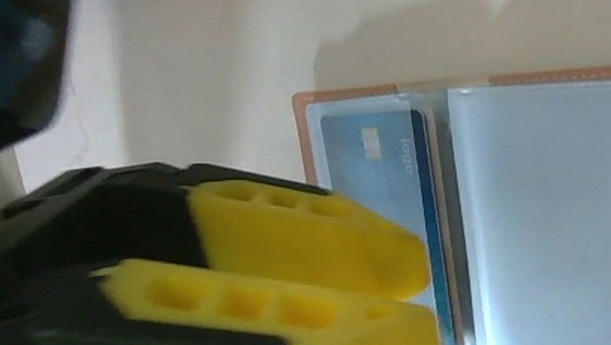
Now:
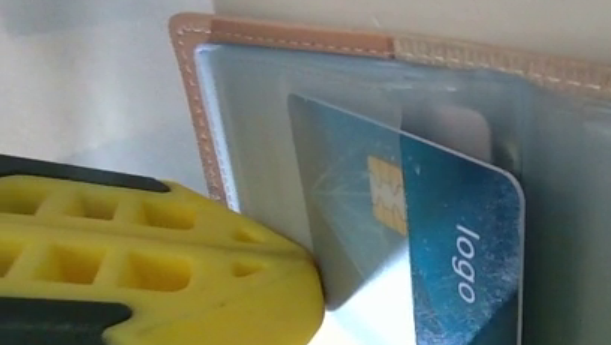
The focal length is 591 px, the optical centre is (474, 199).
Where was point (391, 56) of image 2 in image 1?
[391, 96]
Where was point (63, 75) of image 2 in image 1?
[217, 153]
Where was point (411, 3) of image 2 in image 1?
[398, 72]
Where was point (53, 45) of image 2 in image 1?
[214, 136]
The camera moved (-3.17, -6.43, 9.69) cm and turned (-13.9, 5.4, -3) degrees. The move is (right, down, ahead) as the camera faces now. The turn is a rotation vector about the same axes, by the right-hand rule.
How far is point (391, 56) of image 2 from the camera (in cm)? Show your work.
Match in image 1: (391, 96)
Lens distortion: small
Without the rotation = (391, 96) rotated by (13.9, -5.4, 3) degrees = (334, -71)
Parallax in y = -71 − 56 = -127 px
Pixels from centre = -71 − 199 = -270 px
Depth = (focal length × move down − pixels from centre × move ahead) / parallax = (591 × (-6.43) − (-270) × 9.69) / (-127) = (-3800.13 − (-2616.3)) / (-127) = -1183.83 / (-127) = 9.3 cm
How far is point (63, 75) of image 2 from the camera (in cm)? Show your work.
Match in image 1: (217, 153)
Lens distortion: small
Without the rotation = (217, 153) rotated by (13.9, -5.4, 3) degrees = (138, -20)
Parallax in y = -20 − 75 = -95 px
Pixels from centre = -20 − 199 = -219 px
Depth = (focal length × move down − pixels from centre × move ahead) / parallax = (591 × (-6.43) − (-219) × 9.69) / (-95) = (-3800.13 − (-2122.11)) / (-95) = -1678.02 / (-95) = 17.7 cm
